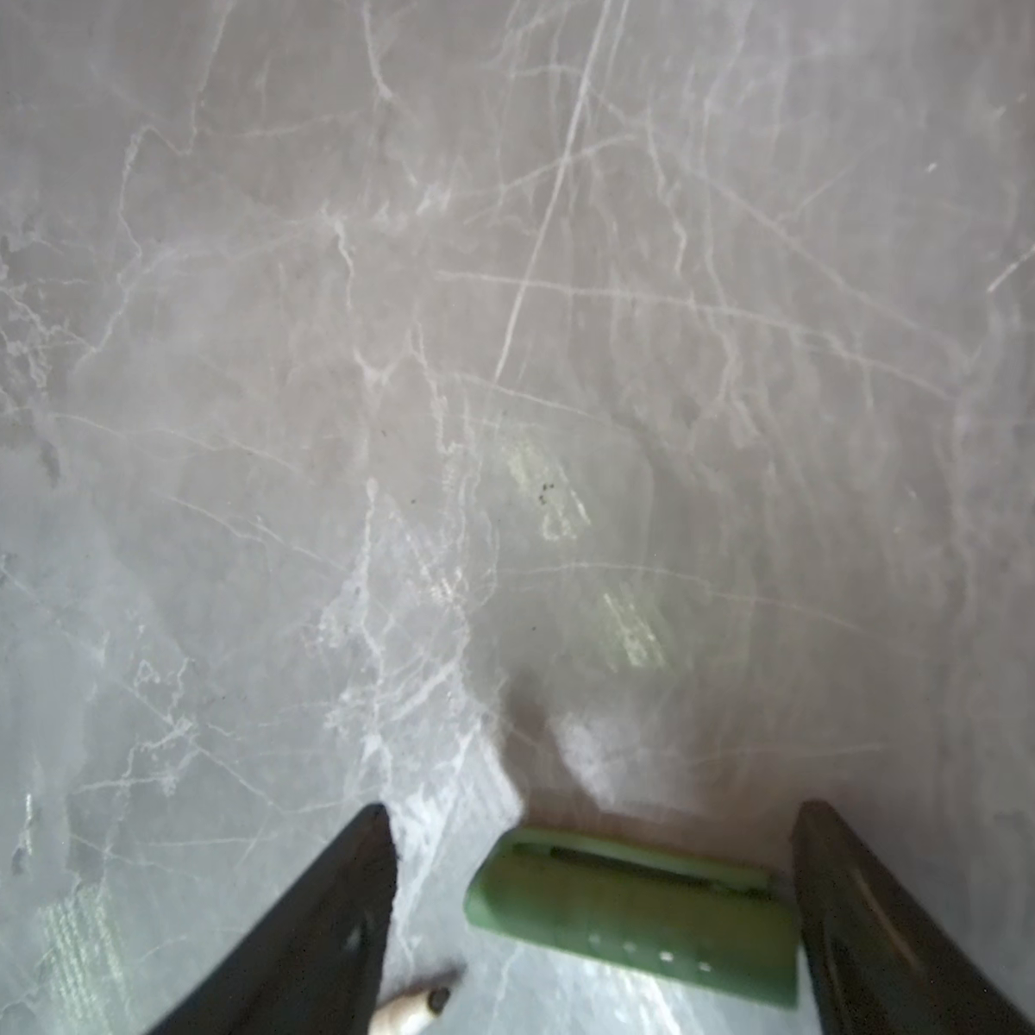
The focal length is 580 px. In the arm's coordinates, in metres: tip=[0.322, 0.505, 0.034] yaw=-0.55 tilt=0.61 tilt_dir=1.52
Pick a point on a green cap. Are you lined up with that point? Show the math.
Green cap: at (636, 923)
Going straight down, the gripper lands at: (612, 794)
Offset right in the picture ≈ 0.007 m
Offset up in the picture ≈ -0.015 m
Picture right, in the arm's axes = (cos(yaw), sin(yaw)) = (cos(-0.55), sin(-0.55)) = (0.853, -0.523)
Picture up, in the arm's axes = (-sin(yaw), cos(yaw)) = (0.523, 0.853)
Move = offset right · picture right + offset up · picture up = 0.007 · (0.853, -0.523) + (-0.015) · (0.523, 0.853) = (-0.002, -0.016) m
Goal = tip + move = (0.322, 0.505) + (-0.002, -0.016) = (0.320, 0.489) m
Length of the move = √((-0.002)² + (-0.016)²) = 0.016 m
Lined up (within 0.02 m)? 0.016 < 0.02, so yes
